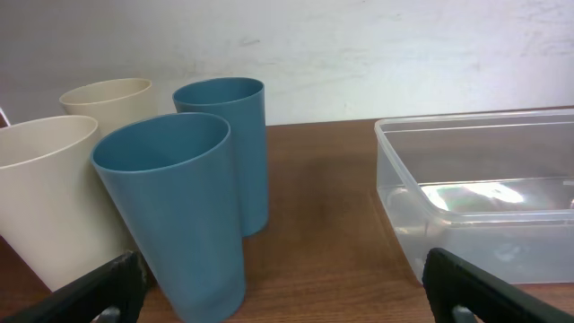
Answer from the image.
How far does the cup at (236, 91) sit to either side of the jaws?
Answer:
5.9cm to the left, roughly.
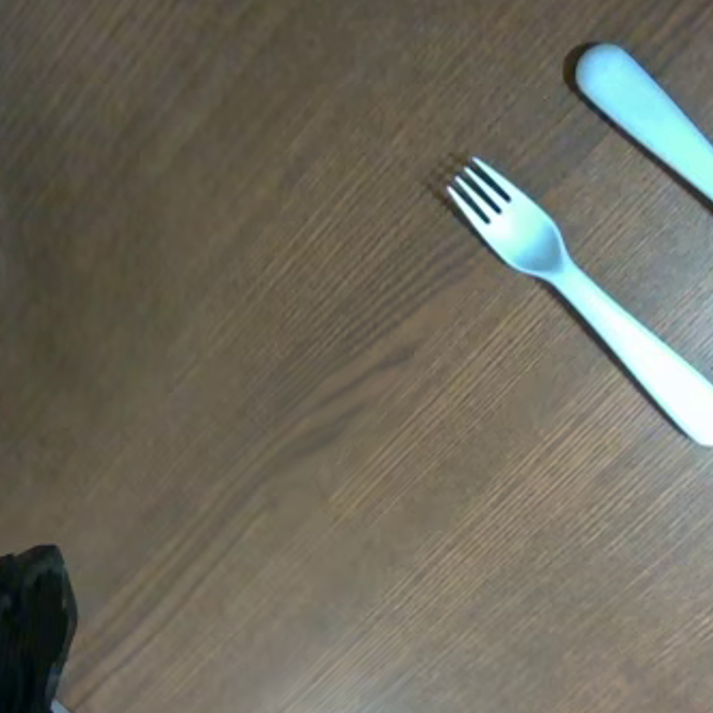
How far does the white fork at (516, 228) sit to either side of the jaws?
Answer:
4.4cm to the right, roughly.
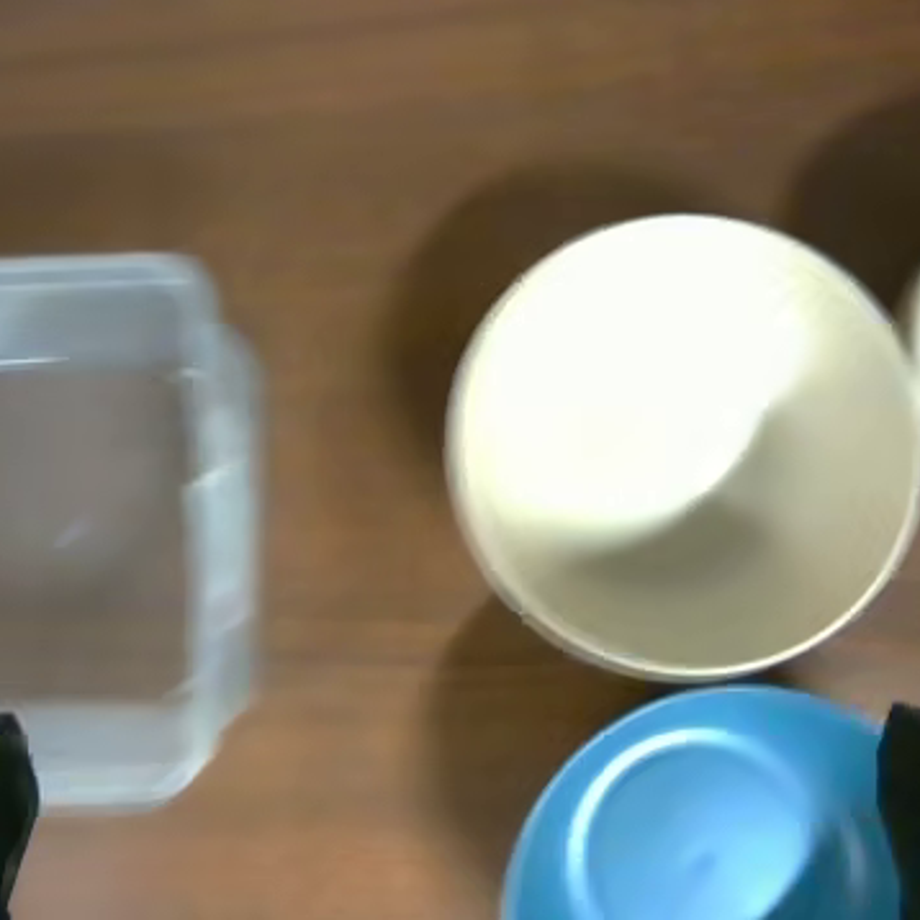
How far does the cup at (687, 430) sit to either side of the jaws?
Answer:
11.0cm to the right, roughly.
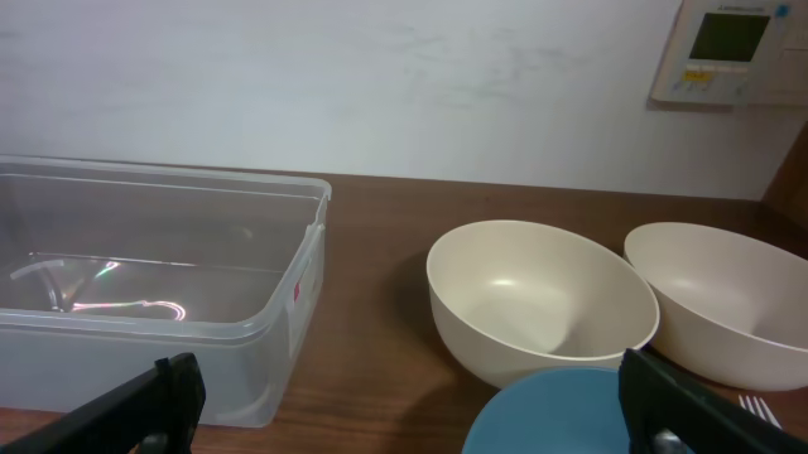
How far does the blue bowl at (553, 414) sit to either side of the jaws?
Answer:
9.0cm to the right, roughly.
